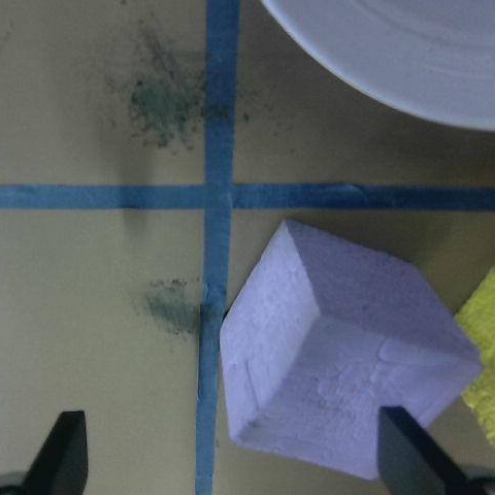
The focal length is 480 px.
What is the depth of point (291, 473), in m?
0.266
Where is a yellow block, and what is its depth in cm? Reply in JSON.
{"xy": [493, 382], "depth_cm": 17.7}
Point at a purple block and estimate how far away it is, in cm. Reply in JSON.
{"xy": [343, 382], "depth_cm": 14.3}
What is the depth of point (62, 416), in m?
0.139
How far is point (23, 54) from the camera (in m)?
0.152
